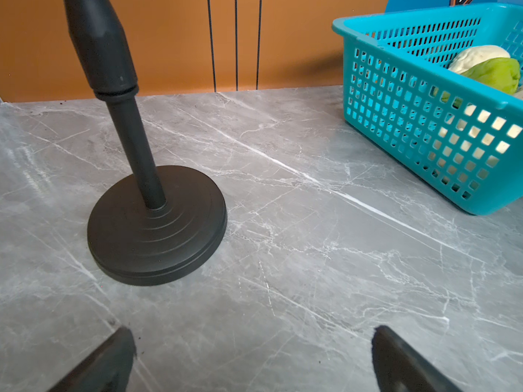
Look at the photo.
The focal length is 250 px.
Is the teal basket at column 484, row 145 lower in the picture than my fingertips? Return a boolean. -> False.
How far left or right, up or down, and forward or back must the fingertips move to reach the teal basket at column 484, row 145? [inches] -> You'd move 7.1 inches to the right, 1.4 inches up and 5.1 inches forward.
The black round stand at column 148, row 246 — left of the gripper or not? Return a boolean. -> True
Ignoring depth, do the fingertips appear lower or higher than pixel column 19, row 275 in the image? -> In the image, the fingertips appear lower than pixel column 19, row 275.
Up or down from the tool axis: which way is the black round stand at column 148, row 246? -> To aim directly at the black round stand at column 148, row 246, the end effector must shift, in its own frame, down.
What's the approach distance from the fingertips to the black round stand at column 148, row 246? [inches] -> That'd be 3.5 inches.
